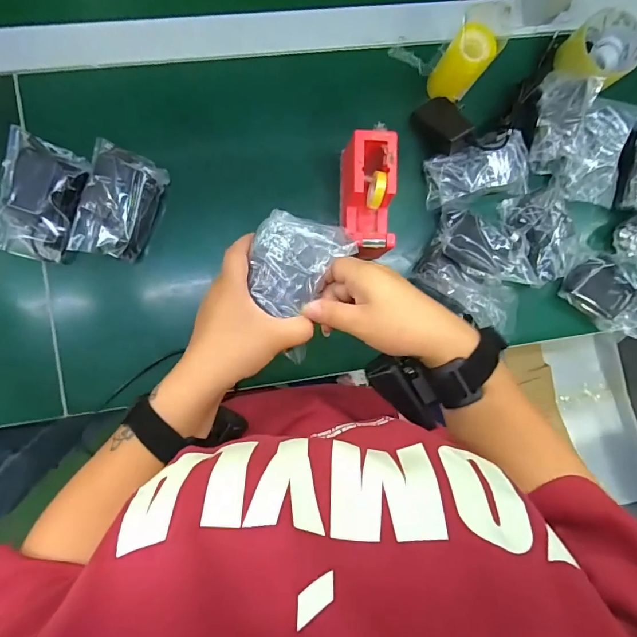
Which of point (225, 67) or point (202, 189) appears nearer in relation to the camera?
point (225, 67)

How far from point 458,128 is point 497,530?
17.58 inches

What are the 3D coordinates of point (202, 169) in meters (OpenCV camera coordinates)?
(-0.171, -0.219, 0.631)

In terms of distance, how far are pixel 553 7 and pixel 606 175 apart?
0.22 metres

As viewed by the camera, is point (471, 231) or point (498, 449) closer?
point (498, 449)

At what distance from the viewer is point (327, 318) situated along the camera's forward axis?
33.2 cm

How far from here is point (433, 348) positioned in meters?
0.31

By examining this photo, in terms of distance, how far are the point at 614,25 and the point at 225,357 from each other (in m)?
0.63

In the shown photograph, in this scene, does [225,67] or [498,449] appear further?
[225,67]

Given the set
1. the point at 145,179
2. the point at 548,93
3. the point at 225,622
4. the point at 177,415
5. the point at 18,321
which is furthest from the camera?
the point at 18,321

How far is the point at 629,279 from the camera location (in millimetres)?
546

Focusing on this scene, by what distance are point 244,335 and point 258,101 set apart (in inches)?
16.16

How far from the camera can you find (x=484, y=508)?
21.2 cm

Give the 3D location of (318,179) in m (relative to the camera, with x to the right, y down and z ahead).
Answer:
(0.000, -0.204, 0.632)

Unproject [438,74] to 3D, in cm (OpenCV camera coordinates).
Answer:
(14.4, -29.2, 51.5)

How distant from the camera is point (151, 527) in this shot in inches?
8.17

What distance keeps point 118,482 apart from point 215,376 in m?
0.10

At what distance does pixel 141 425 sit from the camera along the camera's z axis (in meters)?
0.30

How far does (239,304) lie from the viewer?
0.33 meters

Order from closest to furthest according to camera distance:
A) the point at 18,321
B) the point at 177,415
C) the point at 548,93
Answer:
the point at 177,415
the point at 548,93
the point at 18,321

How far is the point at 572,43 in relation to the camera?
21.28 inches

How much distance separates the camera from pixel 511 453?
0.31 meters

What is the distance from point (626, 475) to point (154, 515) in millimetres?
1161
